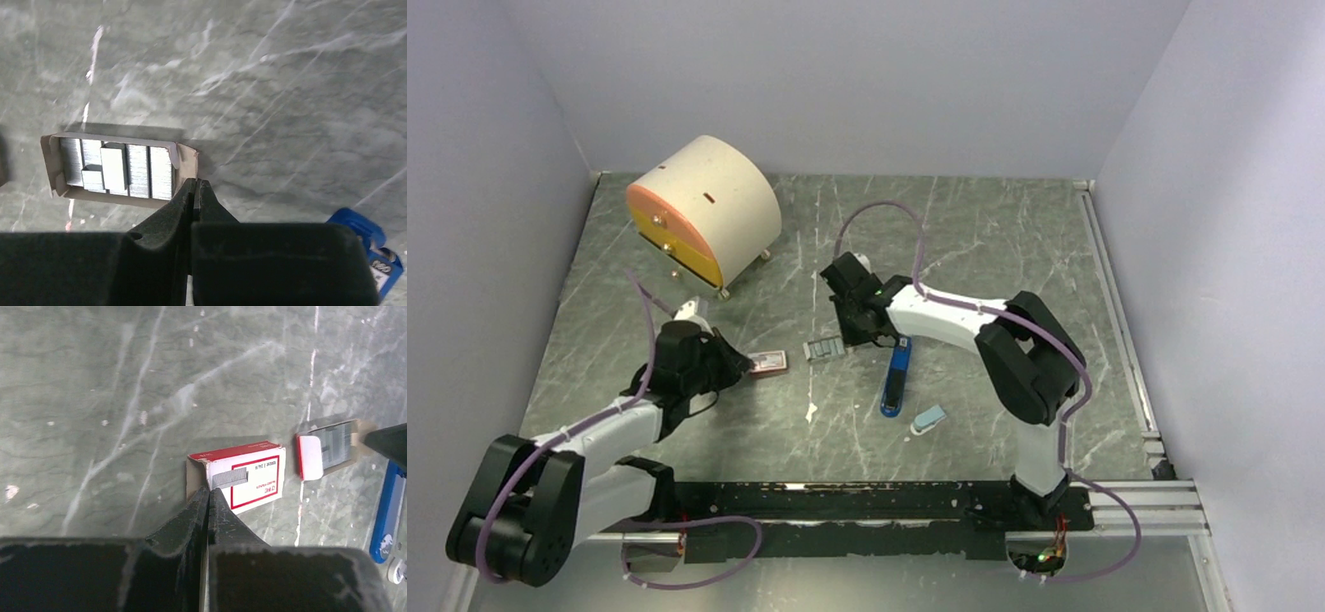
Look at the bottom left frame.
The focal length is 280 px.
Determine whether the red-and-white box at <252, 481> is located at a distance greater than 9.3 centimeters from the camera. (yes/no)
Yes
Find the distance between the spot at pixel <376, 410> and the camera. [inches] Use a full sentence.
The spot at pixel <376, 410> is at a depth of 10.8 inches.
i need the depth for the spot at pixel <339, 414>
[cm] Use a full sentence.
Relative to the camera, the spot at pixel <339, 414> sits at a depth of 24.1 centimeters.
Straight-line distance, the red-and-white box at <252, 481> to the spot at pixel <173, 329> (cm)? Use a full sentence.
The distance from the red-and-white box at <252, 481> to the spot at pixel <173, 329> is 9.8 centimeters.
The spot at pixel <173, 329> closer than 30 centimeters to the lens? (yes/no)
Yes
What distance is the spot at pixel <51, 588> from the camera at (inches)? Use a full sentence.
The spot at pixel <51, 588> is at a depth of 1.3 inches.
